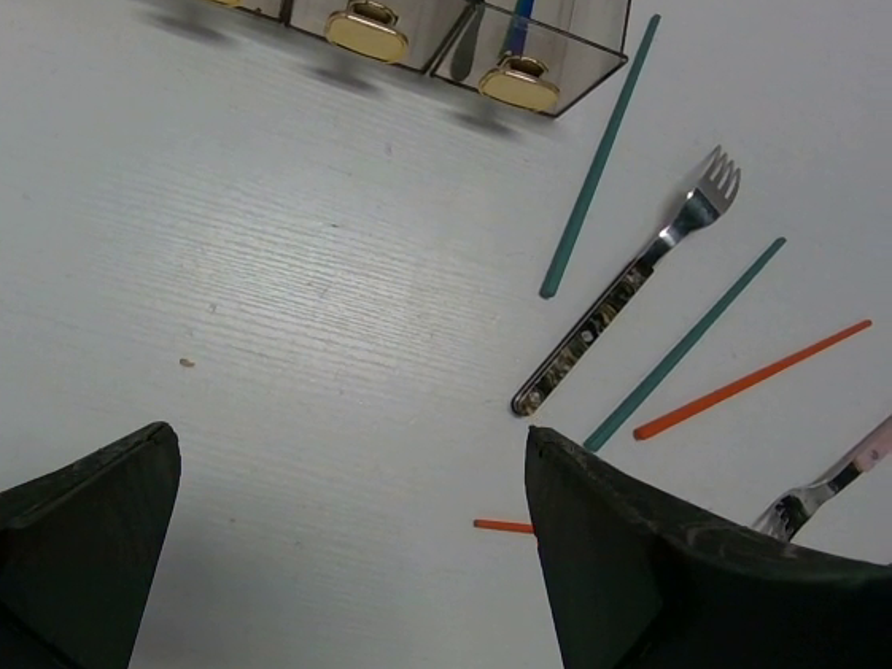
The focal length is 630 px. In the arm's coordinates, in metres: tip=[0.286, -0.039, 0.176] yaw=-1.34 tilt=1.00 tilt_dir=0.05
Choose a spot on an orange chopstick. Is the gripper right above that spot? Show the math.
Orange chopstick: pixel (749, 380)
Going straight down, the gripper lands at: (272, 432)
Gap right in the image ≈ 0.285 m
Gap up in the image ≈ 0.031 m
Image right, in the arm's axes = (cos(yaw), sin(yaw)) = (cos(-1.34), sin(-1.34)) = (0.229, -0.973)
Image up, in the arm's axes = (-sin(yaw), cos(yaw)) = (0.973, 0.229)
Move = gap right × image right + gap up × image up = 0.285 × (0.229, -0.973) + 0.031 × (0.973, 0.229) = (0.095, -0.270) m
New position = tip + move = (0.286, -0.039) + (0.095, -0.270) = (0.381, -0.309) m
Length of the move = √(0.095² + (-0.270)²) = 0.286 m
Lined up (within 0.02 m)? 0.286 ≥ 0.02, so no
